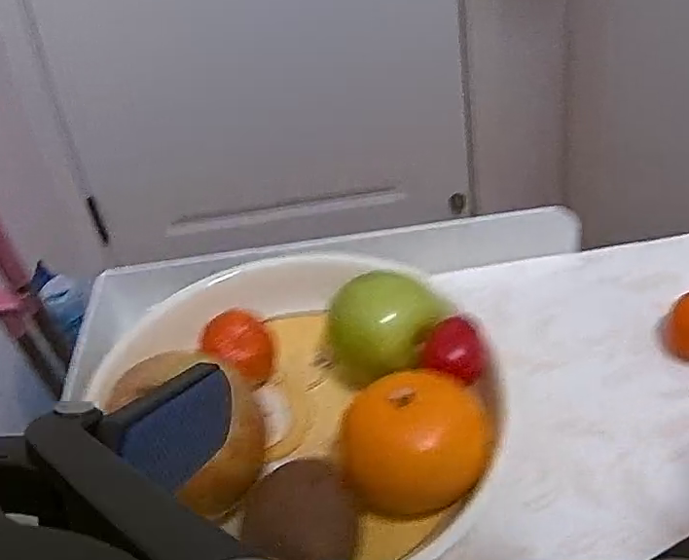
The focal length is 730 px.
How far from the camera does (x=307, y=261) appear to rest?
389 millimetres

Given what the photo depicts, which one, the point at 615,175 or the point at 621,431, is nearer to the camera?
the point at 621,431

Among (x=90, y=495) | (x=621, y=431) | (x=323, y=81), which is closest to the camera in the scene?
(x=90, y=495)

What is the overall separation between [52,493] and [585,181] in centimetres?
131.7

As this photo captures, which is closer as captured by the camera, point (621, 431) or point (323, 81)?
point (621, 431)

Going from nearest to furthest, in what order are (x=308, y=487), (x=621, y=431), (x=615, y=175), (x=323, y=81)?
(x=308, y=487) < (x=621, y=431) < (x=615, y=175) < (x=323, y=81)

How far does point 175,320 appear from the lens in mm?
376

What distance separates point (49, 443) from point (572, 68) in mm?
1284

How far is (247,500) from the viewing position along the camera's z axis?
27.9cm

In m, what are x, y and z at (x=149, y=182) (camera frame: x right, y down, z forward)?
(-0.384, -0.181, 1.377)

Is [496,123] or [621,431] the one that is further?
[496,123]

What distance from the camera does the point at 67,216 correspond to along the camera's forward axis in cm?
139.7

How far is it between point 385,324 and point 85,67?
3.557 feet

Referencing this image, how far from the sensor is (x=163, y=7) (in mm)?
1151

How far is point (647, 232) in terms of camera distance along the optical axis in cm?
102.7

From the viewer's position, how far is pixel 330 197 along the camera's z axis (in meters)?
1.424

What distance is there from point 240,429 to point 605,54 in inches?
38.39

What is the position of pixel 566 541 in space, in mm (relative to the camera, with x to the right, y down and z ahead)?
(89, 111, 280)

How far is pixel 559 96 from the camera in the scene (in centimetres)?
130.4

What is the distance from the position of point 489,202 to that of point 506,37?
361 mm

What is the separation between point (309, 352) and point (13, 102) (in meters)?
1.068

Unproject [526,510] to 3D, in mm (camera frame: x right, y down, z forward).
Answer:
(75, 101, 295)

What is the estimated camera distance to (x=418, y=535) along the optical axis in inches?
11.29
